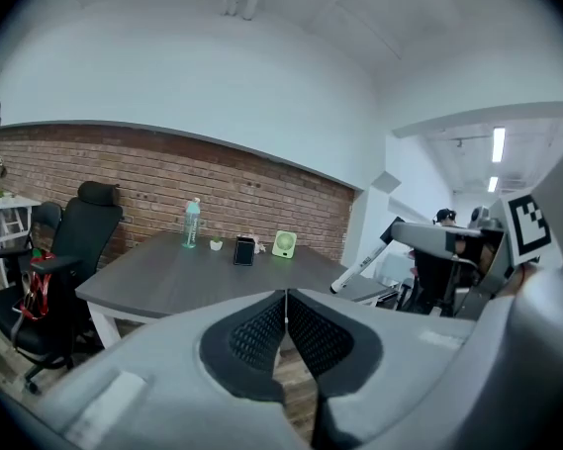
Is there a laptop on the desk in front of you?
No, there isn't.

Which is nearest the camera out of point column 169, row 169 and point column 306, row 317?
point column 306, row 317

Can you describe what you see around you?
You are in a bright room with white upper walls and a brick section, facing a dark desk that holds a few small items, including a teal and clear bottle and a pale green object. A black office chair with a headrest stands to the left. On the right, a person wearing dark clothing is visible near some equipment, with lit ceiling lights beyond.

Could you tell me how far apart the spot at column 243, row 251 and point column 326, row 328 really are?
67.2 cm

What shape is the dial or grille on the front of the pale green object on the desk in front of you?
Round

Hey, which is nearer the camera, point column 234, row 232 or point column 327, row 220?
point column 234, row 232

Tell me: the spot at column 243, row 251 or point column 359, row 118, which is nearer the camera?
the spot at column 243, row 251

